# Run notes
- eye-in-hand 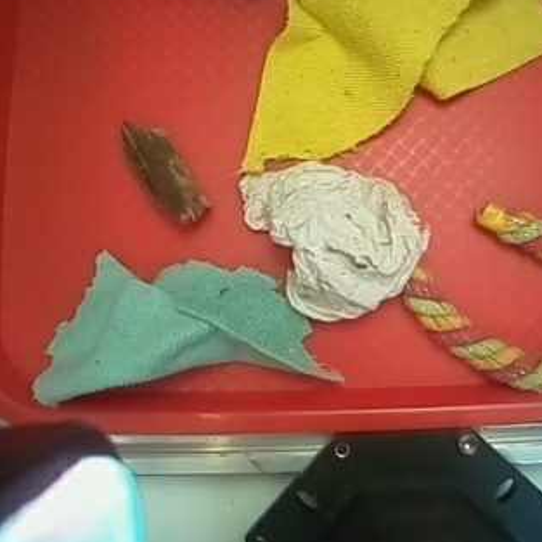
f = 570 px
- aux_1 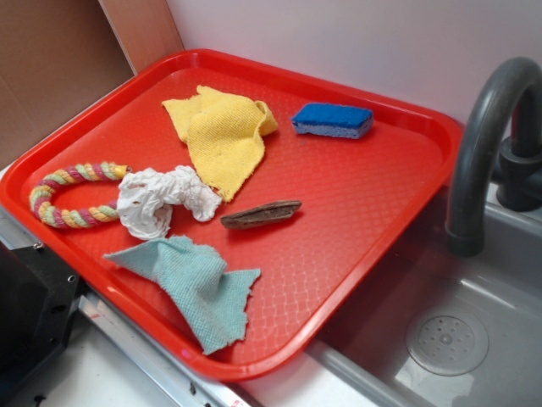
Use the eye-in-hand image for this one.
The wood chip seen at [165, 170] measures 1 inch across.
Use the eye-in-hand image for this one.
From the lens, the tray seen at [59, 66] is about 12 inches away.
